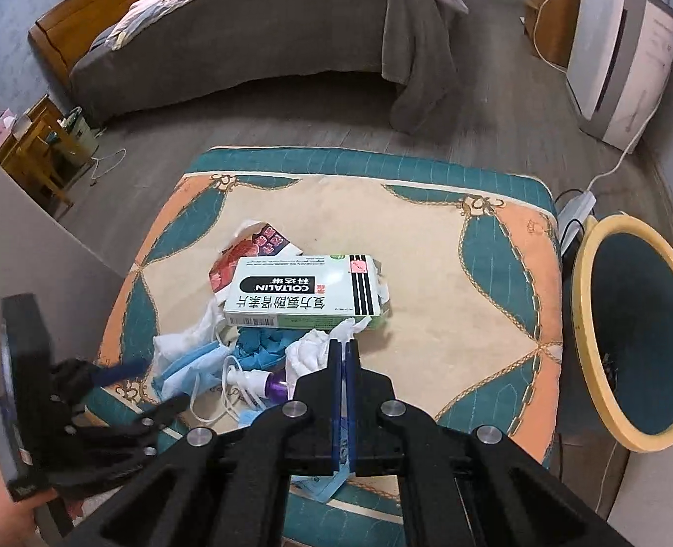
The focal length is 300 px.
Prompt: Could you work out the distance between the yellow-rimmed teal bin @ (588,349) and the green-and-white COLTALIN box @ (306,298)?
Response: 24cm

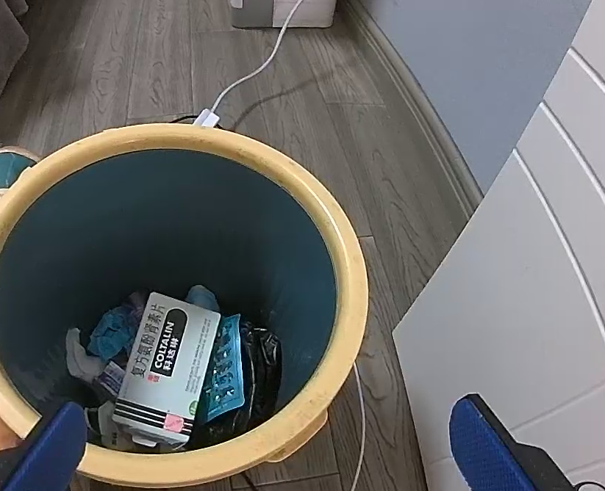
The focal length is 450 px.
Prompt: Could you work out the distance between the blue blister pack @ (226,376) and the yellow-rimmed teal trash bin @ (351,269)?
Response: 17cm

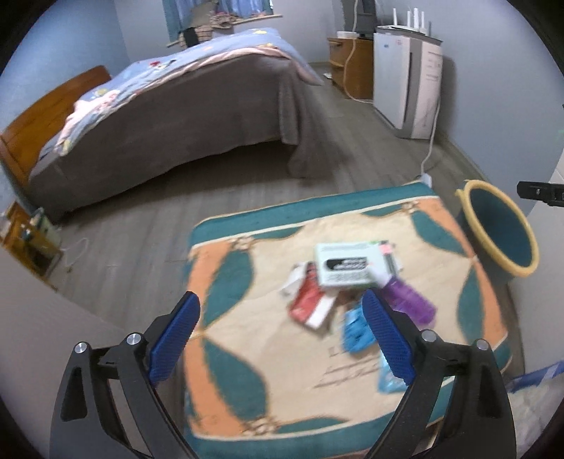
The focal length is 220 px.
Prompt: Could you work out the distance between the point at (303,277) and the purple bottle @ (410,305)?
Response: 15cm

